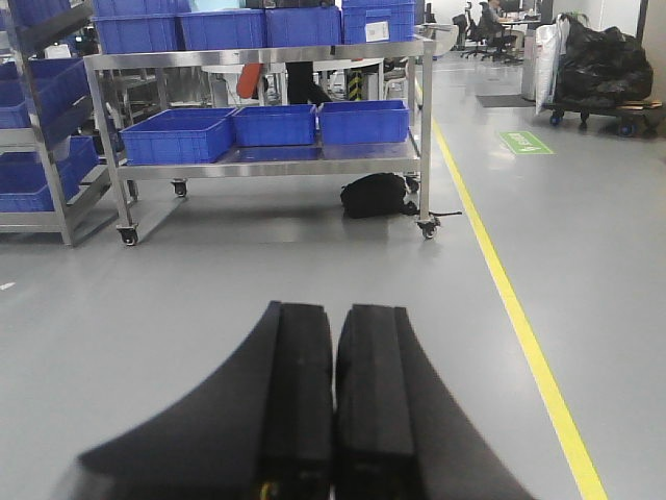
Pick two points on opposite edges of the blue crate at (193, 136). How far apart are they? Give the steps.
Real size ~ 51.1 cm
Edge pixels: (123, 138), (233, 135)
Apparent size = sqrt((233 - 123)**2 + (138 - 135)**2) = 110 px
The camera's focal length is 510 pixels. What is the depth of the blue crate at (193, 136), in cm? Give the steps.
Depth = focal length * real size / apparent size = 510 * 51.1 / 110 = 236.9 cm
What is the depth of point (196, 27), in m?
2.122
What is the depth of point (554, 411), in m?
1.391
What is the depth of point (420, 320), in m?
1.788
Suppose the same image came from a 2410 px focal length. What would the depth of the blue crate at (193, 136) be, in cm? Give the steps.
Depth = focal length * real size / apparent size = 2410 * 51.1 / 110 = 1119.6 cm
